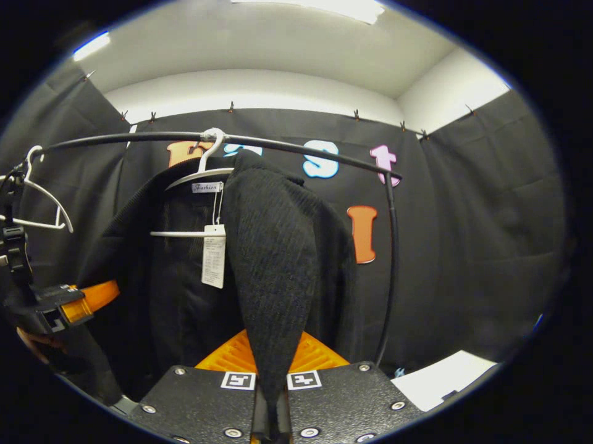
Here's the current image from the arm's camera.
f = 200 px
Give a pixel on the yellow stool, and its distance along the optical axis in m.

The camera can't see the yellow stool from here.

Find the depth of the curved black rail @ (303, 150). No need to be exact.

0.37 m

